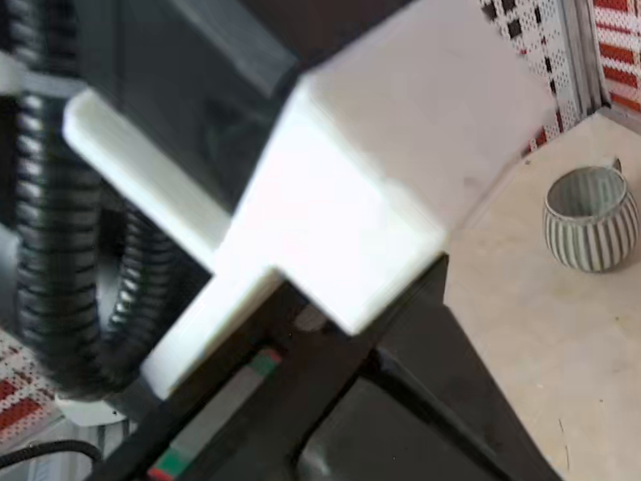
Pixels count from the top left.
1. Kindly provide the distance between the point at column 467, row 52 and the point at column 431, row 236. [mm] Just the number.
21
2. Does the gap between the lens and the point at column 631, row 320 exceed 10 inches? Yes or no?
yes
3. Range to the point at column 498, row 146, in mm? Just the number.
60
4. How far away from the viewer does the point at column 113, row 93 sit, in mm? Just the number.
82
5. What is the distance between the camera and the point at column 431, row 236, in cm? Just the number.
5.7
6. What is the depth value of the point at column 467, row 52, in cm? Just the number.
6.2
